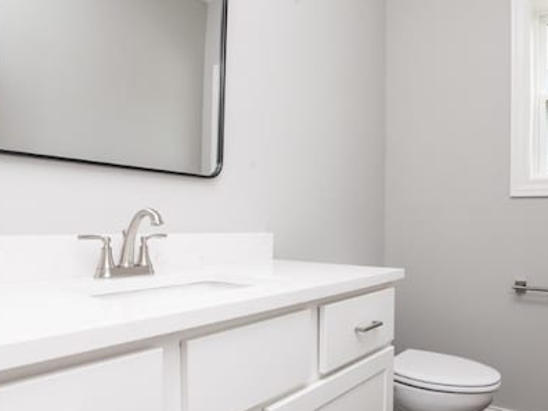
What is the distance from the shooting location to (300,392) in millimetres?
987

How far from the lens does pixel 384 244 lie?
2382 mm

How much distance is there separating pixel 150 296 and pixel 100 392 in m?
0.34

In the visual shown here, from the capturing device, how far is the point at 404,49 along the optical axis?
2368 millimetres

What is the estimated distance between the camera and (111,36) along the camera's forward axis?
128 centimetres

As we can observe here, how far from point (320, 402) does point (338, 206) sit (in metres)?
1.11

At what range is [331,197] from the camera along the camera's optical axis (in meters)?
1.99

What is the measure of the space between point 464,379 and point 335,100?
1.30 metres

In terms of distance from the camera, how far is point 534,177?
192 cm

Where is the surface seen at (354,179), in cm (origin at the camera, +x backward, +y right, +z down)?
(-215, 40, -13)

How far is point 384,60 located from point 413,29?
0.21 metres

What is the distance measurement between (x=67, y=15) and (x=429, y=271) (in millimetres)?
1837

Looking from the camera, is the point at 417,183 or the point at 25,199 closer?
the point at 25,199

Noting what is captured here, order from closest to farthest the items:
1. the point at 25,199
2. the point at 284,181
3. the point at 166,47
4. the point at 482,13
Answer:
the point at 25,199 < the point at 166,47 < the point at 284,181 < the point at 482,13

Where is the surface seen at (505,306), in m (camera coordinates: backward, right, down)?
(-1.95, 1.10, 0.48)

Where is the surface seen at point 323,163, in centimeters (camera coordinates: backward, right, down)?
(-194, 22, -18)

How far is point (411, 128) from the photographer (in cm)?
232

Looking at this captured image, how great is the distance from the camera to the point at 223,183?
5.00 ft

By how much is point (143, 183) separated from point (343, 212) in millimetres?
1017

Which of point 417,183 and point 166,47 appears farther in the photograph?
point 417,183

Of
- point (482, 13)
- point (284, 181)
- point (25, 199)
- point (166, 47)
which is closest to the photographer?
point (25, 199)

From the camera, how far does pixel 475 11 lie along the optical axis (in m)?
2.12

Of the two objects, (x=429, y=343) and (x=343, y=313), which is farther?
(x=429, y=343)
